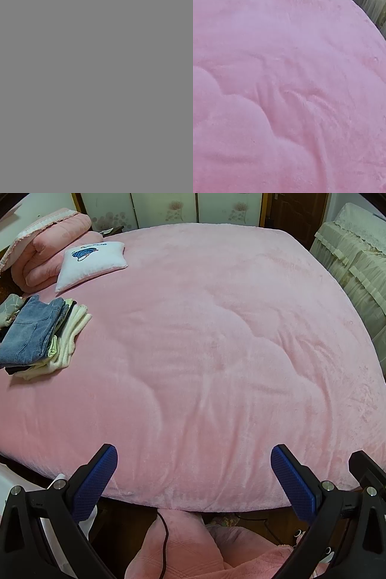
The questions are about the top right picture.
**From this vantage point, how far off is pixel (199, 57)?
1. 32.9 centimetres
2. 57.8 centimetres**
2

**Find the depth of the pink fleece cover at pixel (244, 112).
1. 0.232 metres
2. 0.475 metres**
2

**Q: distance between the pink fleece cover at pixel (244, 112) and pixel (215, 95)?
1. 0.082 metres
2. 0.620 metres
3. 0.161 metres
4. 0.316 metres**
1

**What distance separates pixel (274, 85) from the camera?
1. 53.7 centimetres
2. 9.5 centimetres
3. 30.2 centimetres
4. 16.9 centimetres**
1

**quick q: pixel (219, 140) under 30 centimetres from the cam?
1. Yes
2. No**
2

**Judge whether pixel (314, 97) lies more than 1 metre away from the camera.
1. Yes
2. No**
2

